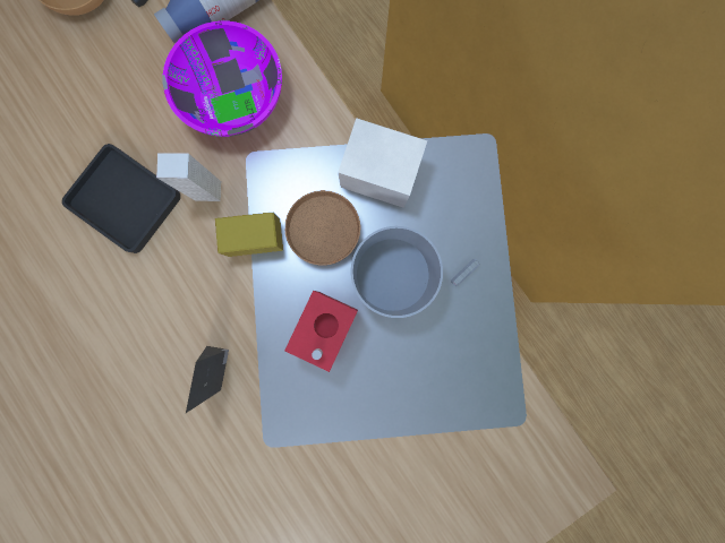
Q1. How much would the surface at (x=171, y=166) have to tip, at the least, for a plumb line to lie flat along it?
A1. 90 deg

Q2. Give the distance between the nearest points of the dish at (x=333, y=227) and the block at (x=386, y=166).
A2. 1 centimeter

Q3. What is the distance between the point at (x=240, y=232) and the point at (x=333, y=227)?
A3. 10 centimeters

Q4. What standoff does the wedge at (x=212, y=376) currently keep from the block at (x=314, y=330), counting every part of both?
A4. 7 centimeters

